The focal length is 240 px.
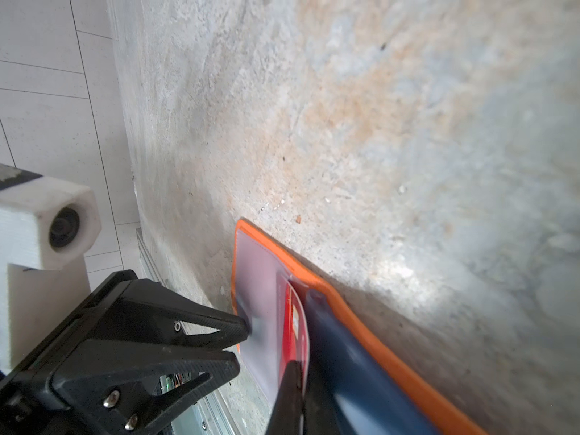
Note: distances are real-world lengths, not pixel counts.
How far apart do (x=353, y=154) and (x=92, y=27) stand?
60.8 cm

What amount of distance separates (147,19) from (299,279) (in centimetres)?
27.1

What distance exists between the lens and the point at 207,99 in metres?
0.160

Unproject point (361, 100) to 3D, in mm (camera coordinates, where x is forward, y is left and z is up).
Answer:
(73, -21, 32)

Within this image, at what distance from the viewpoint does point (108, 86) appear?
0.495m

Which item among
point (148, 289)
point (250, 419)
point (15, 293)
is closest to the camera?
point (15, 293)

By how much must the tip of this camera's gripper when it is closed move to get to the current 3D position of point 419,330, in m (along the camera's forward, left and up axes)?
(-0.024, -0.035, 0.026)

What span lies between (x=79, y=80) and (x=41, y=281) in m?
0.511

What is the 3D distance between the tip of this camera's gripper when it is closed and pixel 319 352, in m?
0.012

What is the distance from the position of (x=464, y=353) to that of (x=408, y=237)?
0.099ft

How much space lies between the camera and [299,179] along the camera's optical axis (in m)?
0.100

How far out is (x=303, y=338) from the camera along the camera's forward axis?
0.095 m

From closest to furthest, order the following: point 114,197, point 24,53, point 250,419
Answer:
point 250,419 → point 24,53 → point 114,197

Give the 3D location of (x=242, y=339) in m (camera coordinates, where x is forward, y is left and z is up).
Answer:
(0.153, 0.030, -0.073)

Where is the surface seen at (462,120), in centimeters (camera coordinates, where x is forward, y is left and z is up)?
(5.4, -3.8, 2.0)

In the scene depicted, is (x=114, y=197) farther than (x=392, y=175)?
Yes

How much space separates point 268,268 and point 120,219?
0.575m

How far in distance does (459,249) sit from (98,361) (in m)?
0.154

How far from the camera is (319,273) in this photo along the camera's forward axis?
0.321 ft

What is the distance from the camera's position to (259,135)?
11.9 centimetres

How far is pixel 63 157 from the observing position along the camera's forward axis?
488 millimetres

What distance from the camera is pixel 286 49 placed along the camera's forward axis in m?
0.097

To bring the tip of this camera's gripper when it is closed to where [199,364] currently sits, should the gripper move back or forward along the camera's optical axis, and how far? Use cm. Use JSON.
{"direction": "forward", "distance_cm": 3.4}

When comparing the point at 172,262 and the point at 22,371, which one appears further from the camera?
the point at 172,262

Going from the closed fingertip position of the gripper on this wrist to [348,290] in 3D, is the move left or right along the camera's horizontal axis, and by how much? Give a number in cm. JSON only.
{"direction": "right", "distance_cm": 1.9}

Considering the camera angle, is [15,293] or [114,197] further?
[114,197]

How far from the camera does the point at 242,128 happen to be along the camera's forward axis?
13.1 centimetres
